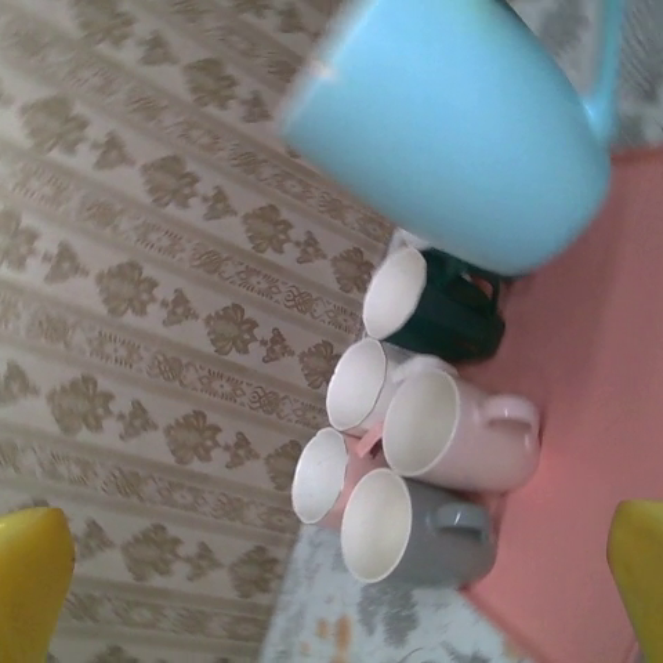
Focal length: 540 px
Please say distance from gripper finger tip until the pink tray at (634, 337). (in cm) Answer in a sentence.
The Euclidean distance from the gripper fingertips to the pink tray at (634, 337) is 36.0cm.
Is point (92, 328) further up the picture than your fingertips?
Yes.
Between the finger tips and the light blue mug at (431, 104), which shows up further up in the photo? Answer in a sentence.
The light blue mug at (431, 104) is further up in the photo.
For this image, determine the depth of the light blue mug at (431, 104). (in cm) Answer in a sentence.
The camera is separated from the light blue mug at (431, 104) by 15.7cm.
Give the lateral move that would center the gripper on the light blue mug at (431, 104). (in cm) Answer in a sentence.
The lateral shift required before the jaws line up with the light blue mug at (431, 104) is 2.8cm to the right.
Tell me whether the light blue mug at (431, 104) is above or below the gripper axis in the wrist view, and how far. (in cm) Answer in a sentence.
According to the wrist camera, the light blue mug at (431, 104) sits relative to the claw's center line at 6.3cm up.
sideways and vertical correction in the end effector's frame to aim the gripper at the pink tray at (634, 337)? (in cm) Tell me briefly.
Move the gripper 21.5cm to the right and 9.7cm down.
